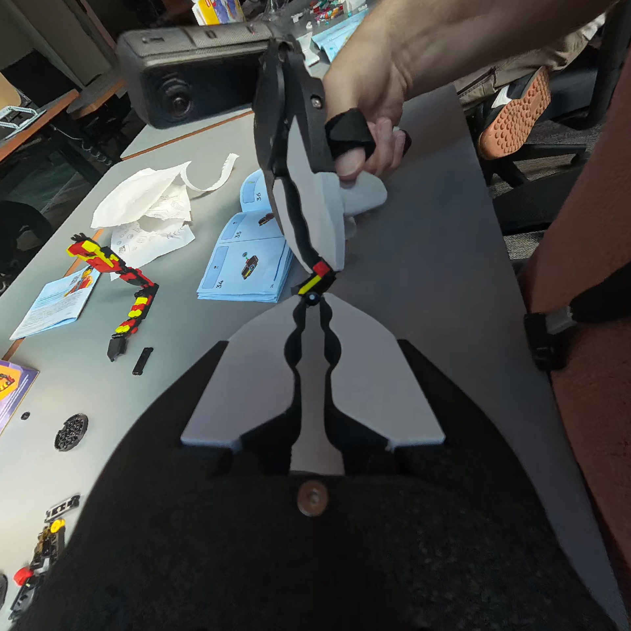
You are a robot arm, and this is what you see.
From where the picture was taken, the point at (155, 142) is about 0.643 meters away.
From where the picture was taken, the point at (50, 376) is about 0.304 meters away.
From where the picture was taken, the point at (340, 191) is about 0.165 meters away.
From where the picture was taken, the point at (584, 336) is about 0.122 meters away.
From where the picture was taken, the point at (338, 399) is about 0.073 meters away.
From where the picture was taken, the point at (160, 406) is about 0.071 meters away.
